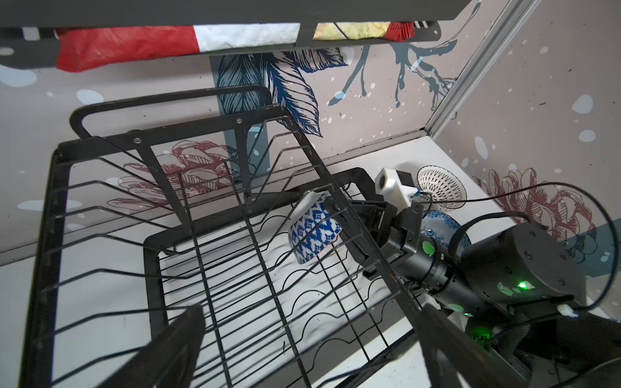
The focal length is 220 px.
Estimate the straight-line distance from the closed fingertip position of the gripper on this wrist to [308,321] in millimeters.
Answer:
291

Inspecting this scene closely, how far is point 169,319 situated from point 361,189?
40.3cm

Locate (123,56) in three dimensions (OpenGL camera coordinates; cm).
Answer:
(-11.7, 7.8, -13.8)

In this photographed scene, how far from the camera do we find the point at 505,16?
0.496 metres

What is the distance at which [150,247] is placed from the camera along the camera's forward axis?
1.084 feet

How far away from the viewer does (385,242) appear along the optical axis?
224 mm

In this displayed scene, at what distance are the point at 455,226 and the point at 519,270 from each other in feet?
0.982

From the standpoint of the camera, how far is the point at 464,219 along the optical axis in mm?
529

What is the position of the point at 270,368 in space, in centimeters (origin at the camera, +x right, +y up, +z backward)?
(-5.6, -24.1, -31.4)

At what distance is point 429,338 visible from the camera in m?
0.085

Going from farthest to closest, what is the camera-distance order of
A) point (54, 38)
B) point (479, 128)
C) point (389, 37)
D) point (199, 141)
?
point (479, 128) > point (199, 141) > point (389, 37) > point (54, 38)

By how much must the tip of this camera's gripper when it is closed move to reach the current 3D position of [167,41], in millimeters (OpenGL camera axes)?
(-92, 141, -49)

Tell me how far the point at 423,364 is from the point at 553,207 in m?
0.504

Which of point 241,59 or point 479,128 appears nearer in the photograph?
point 241,59

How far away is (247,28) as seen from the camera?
15.9 cm

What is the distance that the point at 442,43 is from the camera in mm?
495

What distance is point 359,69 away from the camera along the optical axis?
451 mm

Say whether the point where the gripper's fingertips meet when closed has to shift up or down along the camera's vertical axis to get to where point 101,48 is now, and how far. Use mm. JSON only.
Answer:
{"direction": "up", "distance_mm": 130}

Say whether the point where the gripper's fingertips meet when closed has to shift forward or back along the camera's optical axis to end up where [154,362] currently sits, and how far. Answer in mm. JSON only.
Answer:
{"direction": "back", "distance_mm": 28}

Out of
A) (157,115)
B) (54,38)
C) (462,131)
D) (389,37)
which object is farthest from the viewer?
(462,131)

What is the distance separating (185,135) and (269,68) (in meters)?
0.205

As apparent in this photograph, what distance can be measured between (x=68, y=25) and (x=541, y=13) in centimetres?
76.3

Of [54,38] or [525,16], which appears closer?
[54,38]

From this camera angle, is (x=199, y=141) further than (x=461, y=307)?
Yes

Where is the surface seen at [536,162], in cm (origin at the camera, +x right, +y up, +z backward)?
(55.9, 6.2, -53.7)

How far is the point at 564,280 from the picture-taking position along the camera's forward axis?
0.173 m

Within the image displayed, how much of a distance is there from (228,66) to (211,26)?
0.206 metres
